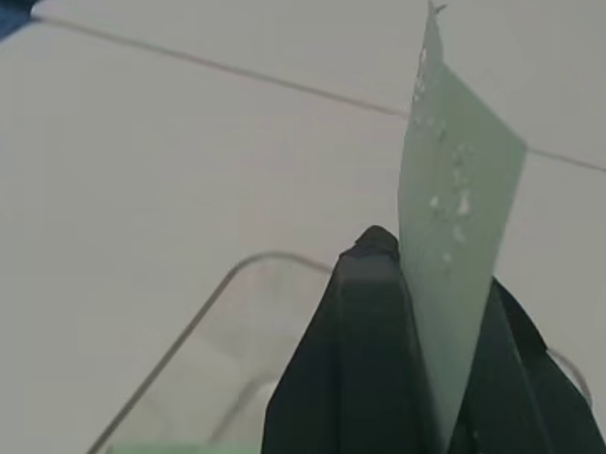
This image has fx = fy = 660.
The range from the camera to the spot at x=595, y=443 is 2.4 inches.
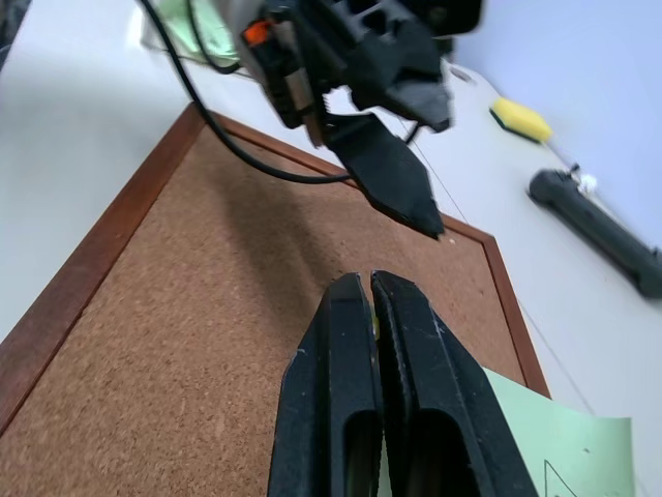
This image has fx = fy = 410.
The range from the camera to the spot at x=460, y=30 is 7.4 inches.
